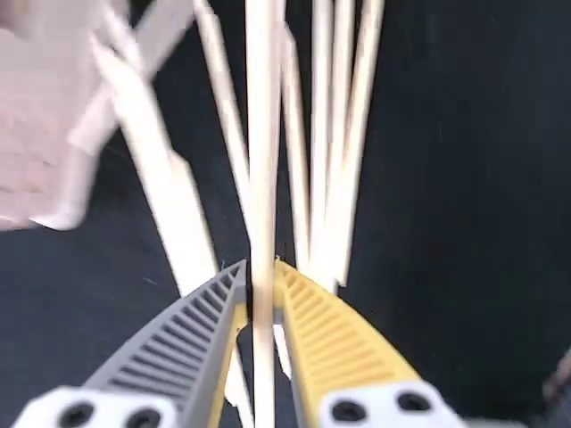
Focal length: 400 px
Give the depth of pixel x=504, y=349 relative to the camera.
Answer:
19.9 centimeters
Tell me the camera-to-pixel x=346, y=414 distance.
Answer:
7.5 centimeters
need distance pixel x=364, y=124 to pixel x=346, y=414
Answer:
16.0 centimeters
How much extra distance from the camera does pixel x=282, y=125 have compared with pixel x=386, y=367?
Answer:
13.4 centimeters
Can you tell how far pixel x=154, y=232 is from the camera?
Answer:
24.0 centimeters
